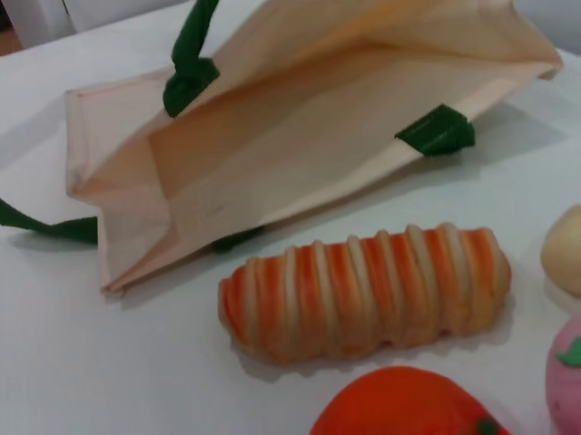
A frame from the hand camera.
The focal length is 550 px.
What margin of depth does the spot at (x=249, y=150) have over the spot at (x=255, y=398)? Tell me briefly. Looks like 0.164 meters.
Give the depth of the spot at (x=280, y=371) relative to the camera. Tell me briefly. I'd estimate 0.263 meters.
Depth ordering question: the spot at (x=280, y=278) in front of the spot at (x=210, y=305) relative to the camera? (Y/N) Y.
